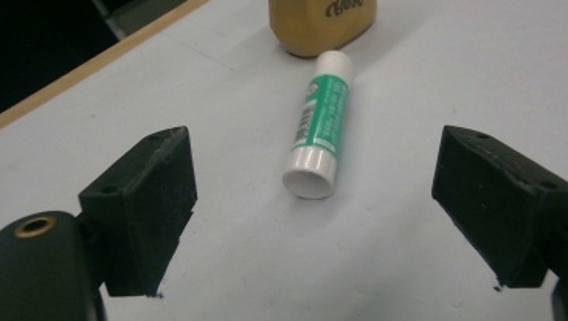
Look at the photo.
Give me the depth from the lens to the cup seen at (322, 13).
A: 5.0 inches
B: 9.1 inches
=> B: 9.1 inches
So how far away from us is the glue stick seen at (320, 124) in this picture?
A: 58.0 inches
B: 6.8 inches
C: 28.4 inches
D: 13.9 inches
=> B: 6.8 inches
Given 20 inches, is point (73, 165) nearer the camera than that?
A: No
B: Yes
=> B: Yes
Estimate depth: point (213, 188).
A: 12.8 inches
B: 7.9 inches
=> B: 7.9 inches
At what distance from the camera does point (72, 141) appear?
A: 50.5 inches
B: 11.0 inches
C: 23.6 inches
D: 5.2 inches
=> B: 11.0 inches
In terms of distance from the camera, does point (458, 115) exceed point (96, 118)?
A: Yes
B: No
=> B: No
